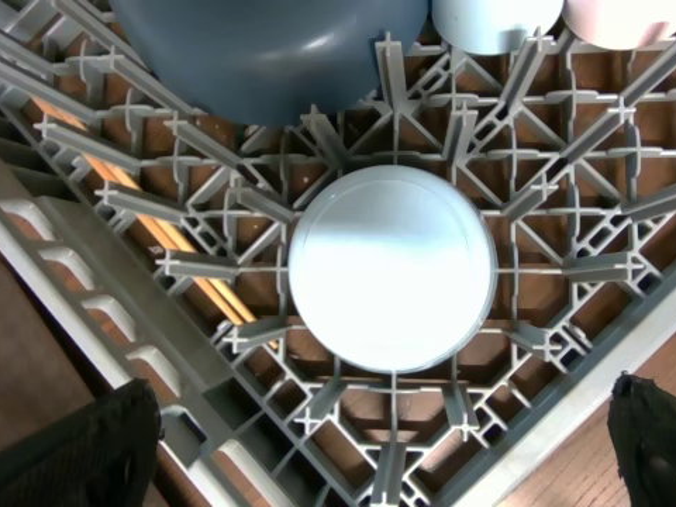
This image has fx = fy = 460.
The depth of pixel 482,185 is 28.9 cm.
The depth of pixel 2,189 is 28.1 cm.
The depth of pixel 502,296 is 28.9 cm.
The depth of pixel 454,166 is 29.0 cm.
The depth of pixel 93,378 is 34.6 cm.
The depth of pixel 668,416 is 6.9 cm.
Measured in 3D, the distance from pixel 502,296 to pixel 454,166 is 8.9 cm.
